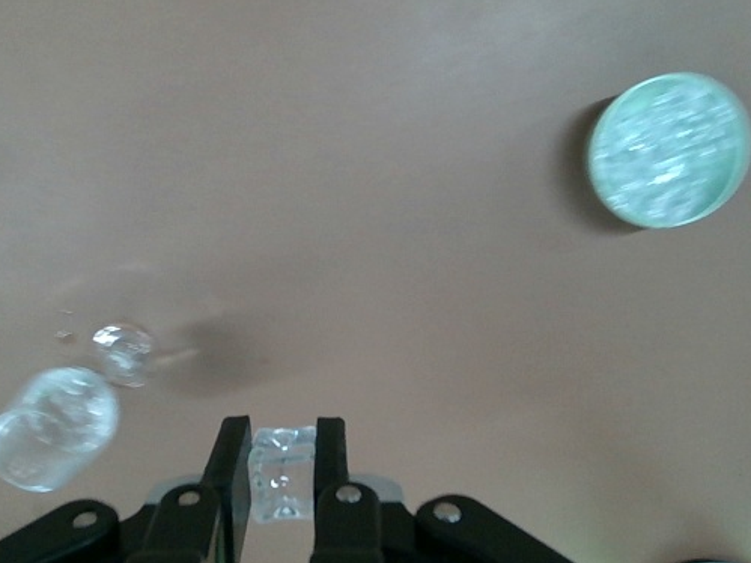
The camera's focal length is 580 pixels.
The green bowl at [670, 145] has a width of 5.5 inches.
